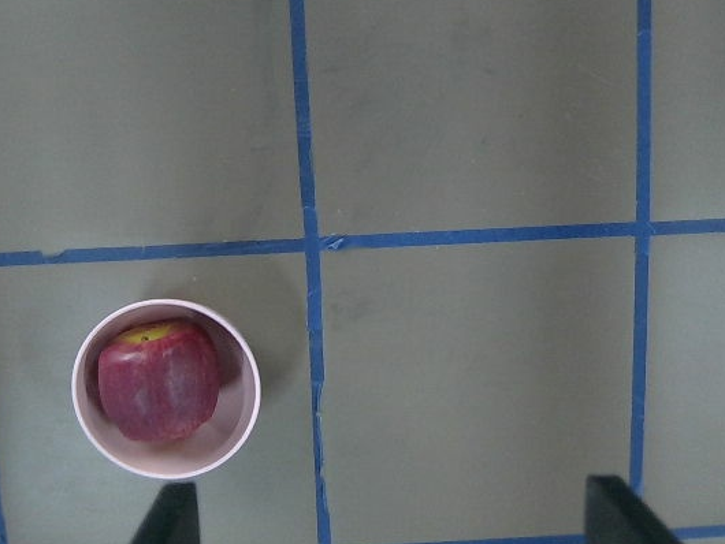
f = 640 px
Query: dist point (405, 226) to point (461, 306) in inches? Number only.
Result: 2.8
Query: How far are point (264, 525) and point (6, 525) from each other in inches? Number only.
Result: 7.6
Query: Check whether the distance from the camera to point (405, 226) exceeds 40 inches. Write 1 for yes and 0 for no.
Result: 0
Query: Can you tell how far point (106, 479) is from the camera in inches? Number only.
Result: 18.2
Query: Depth estimate for point (413, 360), please. Give it in inches. Number only.
Result: 18.1
Query: Any idea how far point (106, 479) is from point (613, 325) in inches? Number only.
Result: 15.2
Query: Is point (6, 525) more than 30 inches from where the picture was taken? Write 1 for yes and 0 for no.
Result: 0
